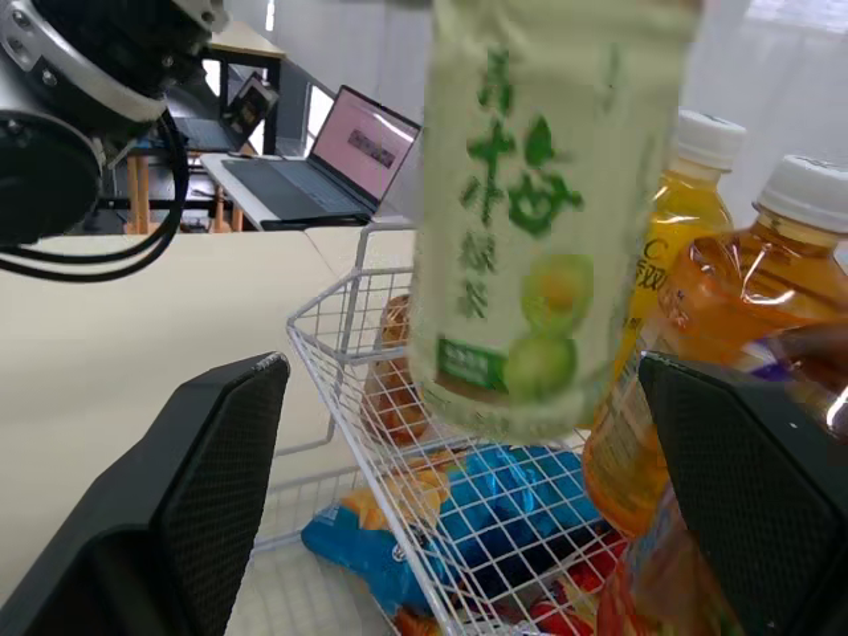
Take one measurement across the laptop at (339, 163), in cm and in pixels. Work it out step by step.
Physical size ≈ 36.0 cm
Endpoints: (270, 208), (408, 120)
Apparent size = √((408 - 270)² + (208 - 120)²) = 164 px
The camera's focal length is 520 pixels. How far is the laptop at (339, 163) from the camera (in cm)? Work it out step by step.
Distance = focal length × physical size / apparent size = 520 × 36.0 / 164 = 114.1 cm
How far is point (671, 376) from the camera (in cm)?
9.3
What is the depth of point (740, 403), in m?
0.073
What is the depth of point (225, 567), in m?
0.071
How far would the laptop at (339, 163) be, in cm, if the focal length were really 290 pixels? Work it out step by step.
Distance = focal length × physical size / apparent size = 290 × 36.0 / 164 = 63.7 cm
